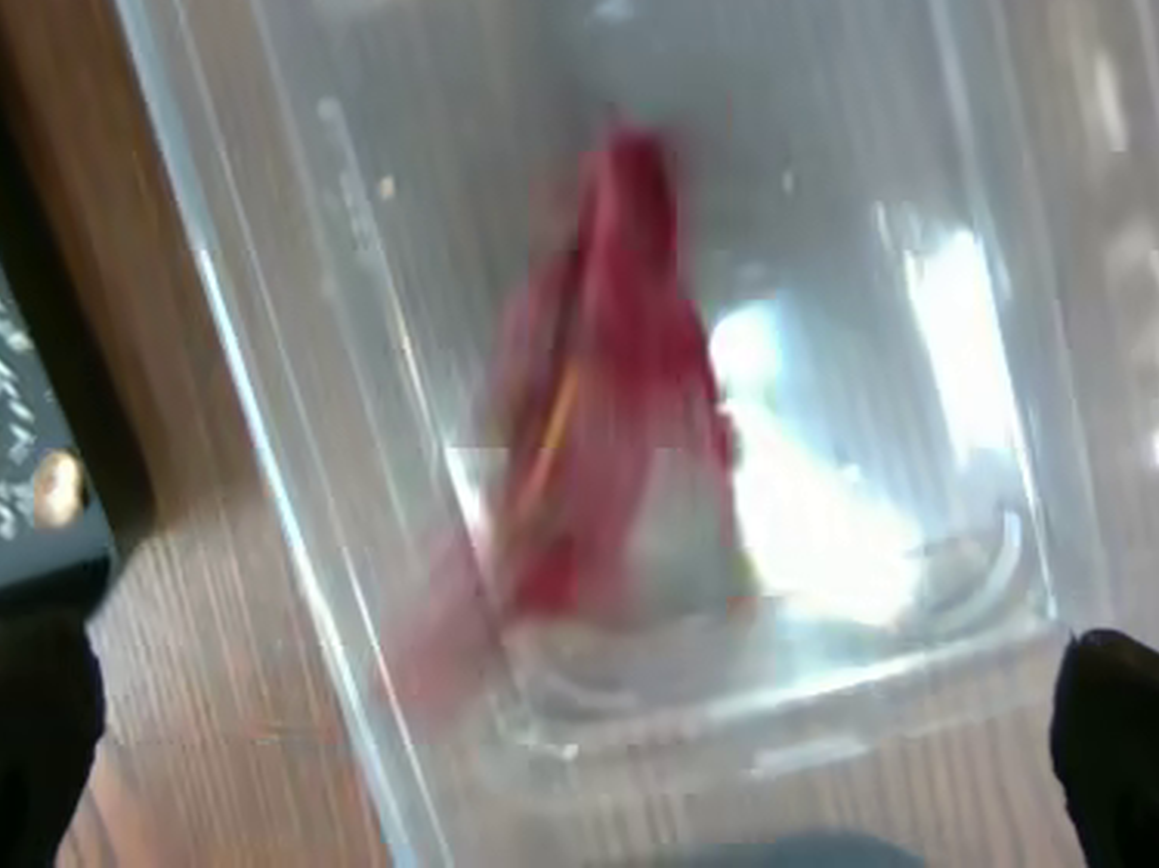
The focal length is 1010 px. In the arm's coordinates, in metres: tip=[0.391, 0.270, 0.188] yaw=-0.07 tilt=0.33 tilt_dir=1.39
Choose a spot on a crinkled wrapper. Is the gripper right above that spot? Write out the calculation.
Crinkled wrapper: pixel (610, 418)
Going straight down, the gripper lands at: (552, 346)
Gap right in the image ≈ 0.017 m
Gap up in the image ≈ -0.021 m
Image right, in the arm's axes = (cos(yaw), sin(yaw)) = (cos(-0.07), sin(-0.07)) = (0.998, -0.070)
Image up, in the arm's axes = (-sin(yaw), cos(yaw)) = (0.070, 0.998)
Move = gap right · image right + gap up · image up = 0.017 · (0.998, -0.070) + (-0.021) · (0.070, 0.998) = (0.015, -0.022) m
Target = tip + move = (0.391, 0.270) + (0.015, -0.022) = (0.406, 0.248) m
Distance to move = √(0.015² + (-0.022)²) = 0.027 m
Lined up (within 0.02 m)? 0.027 ≥ 0.02, so no
